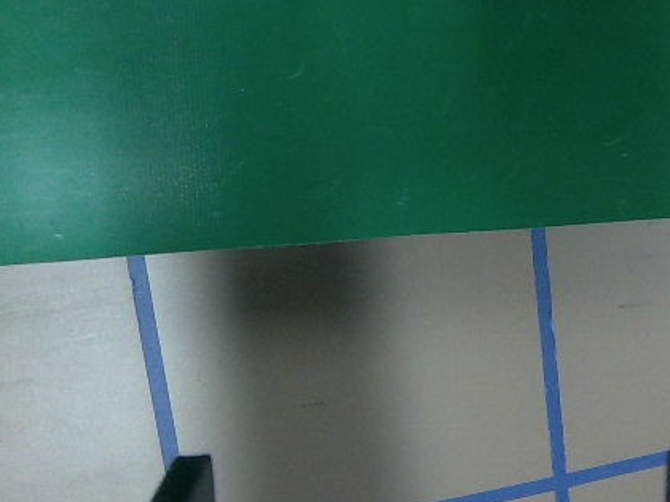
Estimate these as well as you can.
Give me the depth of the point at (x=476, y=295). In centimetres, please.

46.1 centimetres.

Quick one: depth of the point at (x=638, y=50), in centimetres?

37.2 centimetres.

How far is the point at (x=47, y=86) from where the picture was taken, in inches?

13.2 inches.

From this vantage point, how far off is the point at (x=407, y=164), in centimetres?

36.5 centimetres.

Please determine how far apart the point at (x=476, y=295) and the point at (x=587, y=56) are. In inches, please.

6.4 inches.

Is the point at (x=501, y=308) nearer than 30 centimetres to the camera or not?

No.

